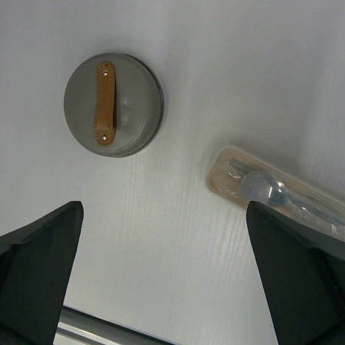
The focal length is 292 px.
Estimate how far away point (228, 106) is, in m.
0.285
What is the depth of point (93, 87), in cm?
29.3
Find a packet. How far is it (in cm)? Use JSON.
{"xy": [297, 199], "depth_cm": 27.0}
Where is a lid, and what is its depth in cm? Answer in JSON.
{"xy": [113, 103], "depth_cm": 28.3}
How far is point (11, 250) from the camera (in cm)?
8.4
